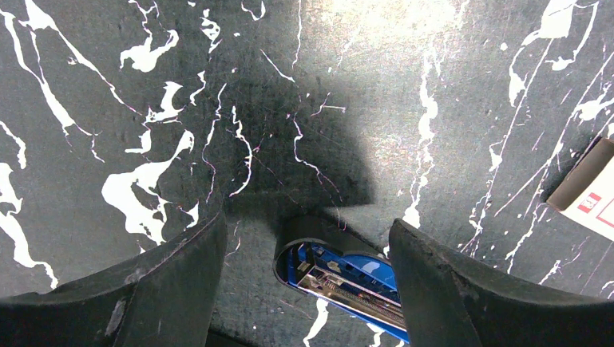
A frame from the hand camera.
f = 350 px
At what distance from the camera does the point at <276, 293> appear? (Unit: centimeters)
18.1
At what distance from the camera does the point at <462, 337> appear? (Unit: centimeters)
7.5
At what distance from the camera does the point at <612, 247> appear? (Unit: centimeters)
19.3
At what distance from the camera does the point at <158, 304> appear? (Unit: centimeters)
8.4
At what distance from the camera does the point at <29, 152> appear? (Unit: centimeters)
13.6
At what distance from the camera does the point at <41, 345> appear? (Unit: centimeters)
5.2
